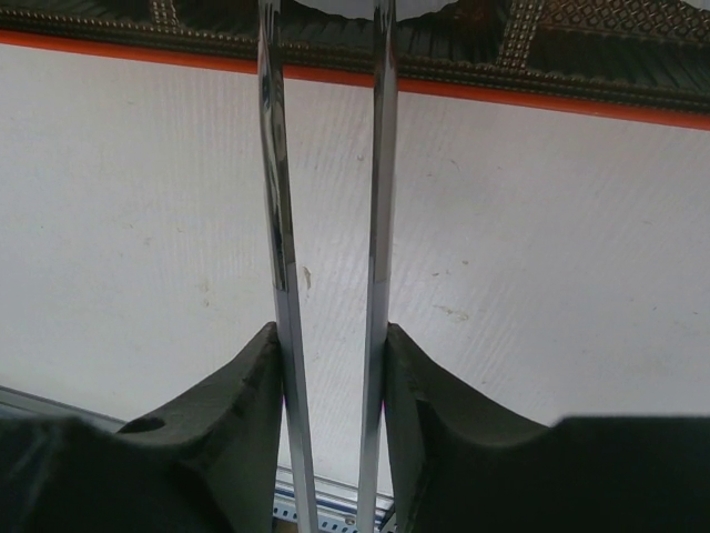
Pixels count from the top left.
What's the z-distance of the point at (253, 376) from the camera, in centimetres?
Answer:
Roughly 9.5 cm from the viewpoint.
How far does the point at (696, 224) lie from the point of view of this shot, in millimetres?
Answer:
212 mm.
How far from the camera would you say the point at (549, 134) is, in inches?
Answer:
Roughly 7.7 in.
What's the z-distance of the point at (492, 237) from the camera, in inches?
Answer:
Roughly 9.2 in from the viewpoint.
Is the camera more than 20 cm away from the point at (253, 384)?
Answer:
no
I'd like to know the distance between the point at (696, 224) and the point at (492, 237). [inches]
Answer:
About 3.4 in apart.
